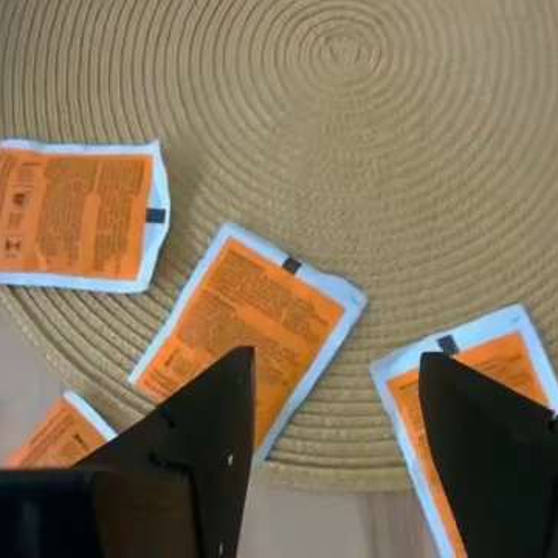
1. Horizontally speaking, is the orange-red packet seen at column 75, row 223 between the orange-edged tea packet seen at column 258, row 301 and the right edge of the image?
no
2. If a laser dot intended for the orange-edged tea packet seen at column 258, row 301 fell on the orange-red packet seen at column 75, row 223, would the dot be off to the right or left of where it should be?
left
